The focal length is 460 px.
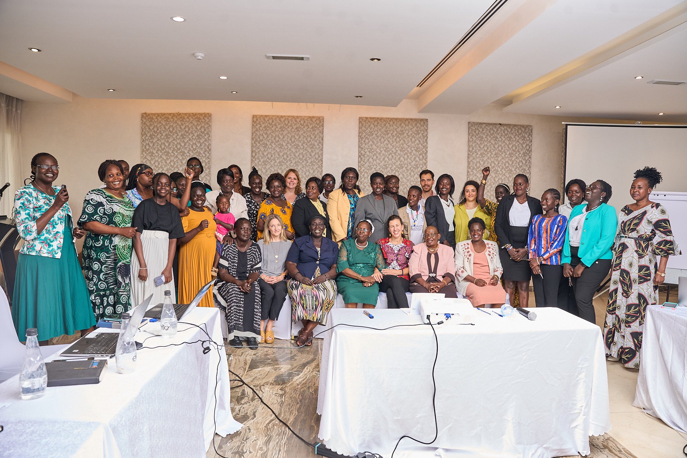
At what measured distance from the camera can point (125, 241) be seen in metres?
4.04

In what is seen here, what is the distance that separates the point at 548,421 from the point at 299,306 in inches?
102

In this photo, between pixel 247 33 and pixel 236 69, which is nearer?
pixel 247 33

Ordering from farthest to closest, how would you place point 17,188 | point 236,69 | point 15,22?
1. point 17,188
2. point 236,69
3. point 15,22

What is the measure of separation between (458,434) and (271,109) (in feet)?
21.3

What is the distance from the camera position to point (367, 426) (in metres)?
2.56

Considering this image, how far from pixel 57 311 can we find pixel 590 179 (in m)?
7.91

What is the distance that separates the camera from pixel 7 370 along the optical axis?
2.36 m

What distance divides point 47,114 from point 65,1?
5.05 meters

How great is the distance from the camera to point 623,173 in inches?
309

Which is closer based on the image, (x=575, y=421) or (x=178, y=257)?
(x=575, y=421)

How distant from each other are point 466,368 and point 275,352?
2.32 metres

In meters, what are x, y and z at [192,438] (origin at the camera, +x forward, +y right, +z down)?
(2.21, -0.72, 1.00)

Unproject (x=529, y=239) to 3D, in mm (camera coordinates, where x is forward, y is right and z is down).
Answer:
(5137, 2075, 112)

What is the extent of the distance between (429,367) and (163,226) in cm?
274

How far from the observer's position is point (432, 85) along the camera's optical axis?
7098 mm

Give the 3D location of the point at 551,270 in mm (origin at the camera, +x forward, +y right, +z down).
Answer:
(4902, 2212, 439)

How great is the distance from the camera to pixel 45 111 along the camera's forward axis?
25.4ft

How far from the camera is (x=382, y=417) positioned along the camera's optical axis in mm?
2570

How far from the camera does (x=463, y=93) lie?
643cm

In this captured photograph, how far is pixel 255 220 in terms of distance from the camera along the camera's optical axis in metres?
5.68

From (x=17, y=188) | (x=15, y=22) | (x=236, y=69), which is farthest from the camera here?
(x=17, y=188)

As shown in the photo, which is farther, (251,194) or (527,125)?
(527,125)
